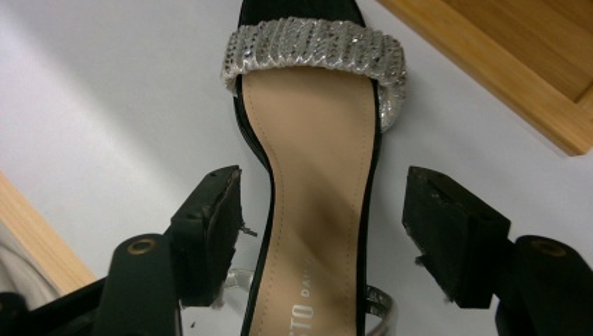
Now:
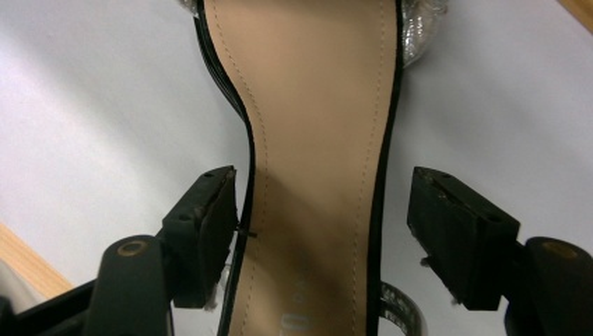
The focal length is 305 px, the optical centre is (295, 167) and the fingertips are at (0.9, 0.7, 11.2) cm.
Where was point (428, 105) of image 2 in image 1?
[402, 159]
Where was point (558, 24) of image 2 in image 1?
[490, 105]
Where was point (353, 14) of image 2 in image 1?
[344, 97]
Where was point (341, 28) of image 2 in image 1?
[337, 105]
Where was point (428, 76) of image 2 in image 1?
[401, 138]
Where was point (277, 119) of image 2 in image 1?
[289, 158]
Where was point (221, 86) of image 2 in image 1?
[251, 144]
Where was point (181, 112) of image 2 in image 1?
[218, 163]
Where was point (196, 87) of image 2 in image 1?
[230, 145]
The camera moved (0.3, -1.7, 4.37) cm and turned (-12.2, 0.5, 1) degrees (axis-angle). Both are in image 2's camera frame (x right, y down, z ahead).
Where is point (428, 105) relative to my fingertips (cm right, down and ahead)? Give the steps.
In image 1: (402, 159)
Lens distortion: small
Without the rotation = (402, 159) rotated by (12.2, -0.5, -1) degrees = (401, 91)
Disparity in x = 401 - 428 = -27 px
Pixels from centre = 401 - 295 = 106 px
Depth = (focal length * move right - pixels from centre * move ahead) / disparity = (305 * 0.3 - 106 * 4.37) / (-27) = (91.5 - 463.22) / (-27) = -371.72 / (-27) = 13.8 cm
Right of the camera = (x - centre x) * depth / focal length = (428 - 295) * 13.8 / 305 = 6.0 cm
Down from the camera = (y - centre y) * depth / focal length = (105 - 167) * 13.8 / 305 = -2.8 cm
From the fingertips = (right, down, depth) - fingertips = (6.0, -2.8, 13.8) - (0.9, 0.7, 11.2) = (5.1, -3.5, 2.6) cm
Between the fingers? no
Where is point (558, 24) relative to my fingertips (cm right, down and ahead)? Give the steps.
In image 1: (490, 105)
Lens distortion: small
Without the rotation = (490, 105) rotated by (12.2, -0.5, -1) degrees = (498, 30)
Disparity in x = 498 - 558 = -60 px
Pixels from centre = 498 - 295 = 203 px
Depth = (focal length * move right - pixels from centre * move ahead) / disparity = (305 * 0.3 - 203 * 4.37) / (-60) = (91.5 - 887.11) / (-60) = -795.61 / (-60) = 13.3 cm
Right of the camera = (x - centre x) * depth / focal length = (558 - 295) * 13.3 / 305 = 11.5 cm
Down from the camera = (y - centre y) * depth / focal length = (24 - 167) * 13.3 / 305 = -6.2 cm
From the fingertips = (right, down, depth) - fingertips = (11.5, -6.2, 13.3) - (0.9, 0.7, 11.2) = (10.6, -6.9, 2.1) cm
Between the fingers? no
